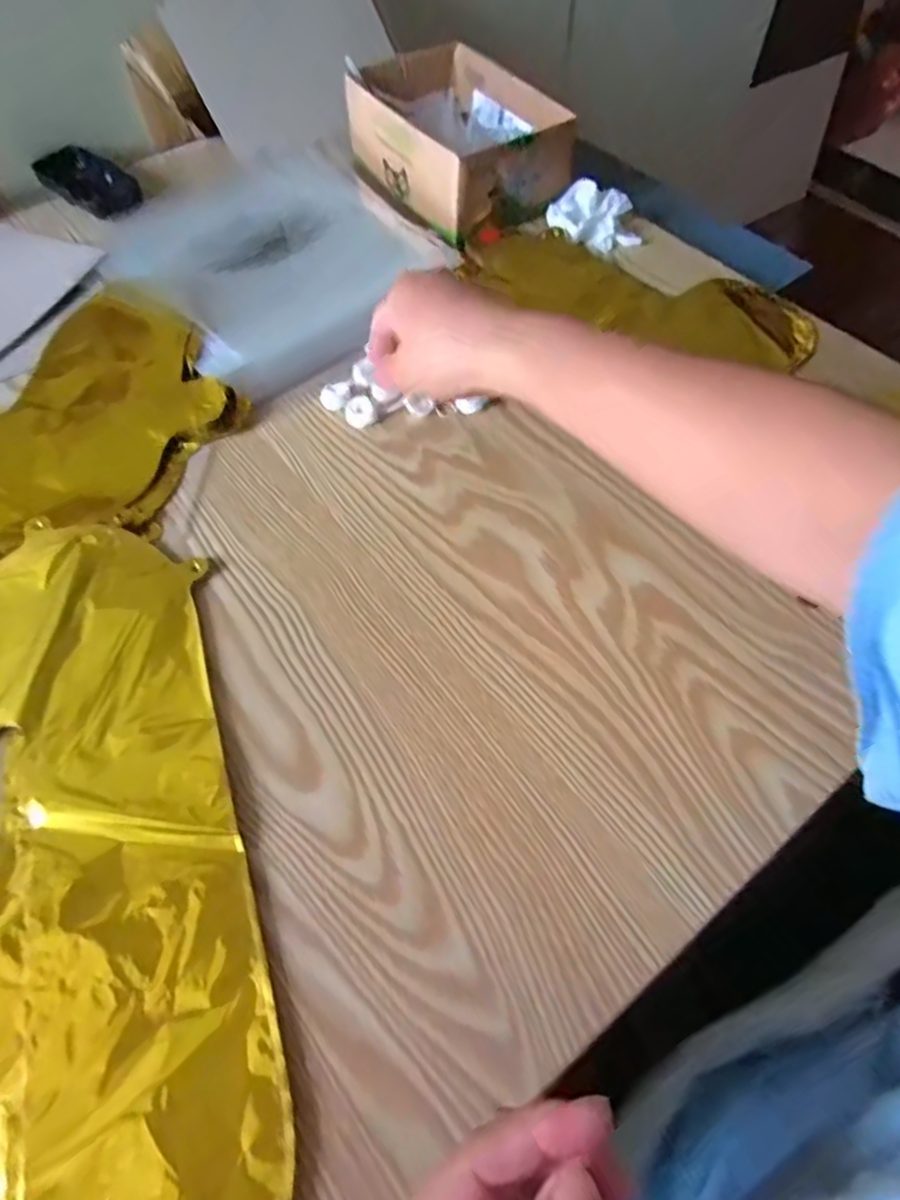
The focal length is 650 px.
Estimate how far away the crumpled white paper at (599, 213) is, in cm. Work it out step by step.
Opposite edges: (554, 200), (641, 243)
Real size ~ 8.3 cm
Size in the image = sqrt((641 - 554)**2 + (243 - 200)**2) = 97 px
Depth = focal length * real size / size in the image = 650 * 8.3 / 97 = 55.6 cm
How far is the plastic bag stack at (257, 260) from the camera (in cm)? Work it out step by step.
Opposite edges: (198, 373), (378, 196)
Real size ~ 21.5 cm
Size in the image = sqrt((378 - 198)**2 + (373 - 196)**2) = 252 px
Depth = focal length * real size / size in the image = 650 * 21.5 / 252 = 55.5 cm
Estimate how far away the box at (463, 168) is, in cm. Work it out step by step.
Opposite edges: (349, 139), (576, 139)
Real size ~ 20.7 cm
Size in the image = 576 - 349 = 227 px
Depth = focal length * real size / size in the image = 650 * 20.7 / 227 = 59.3 cm
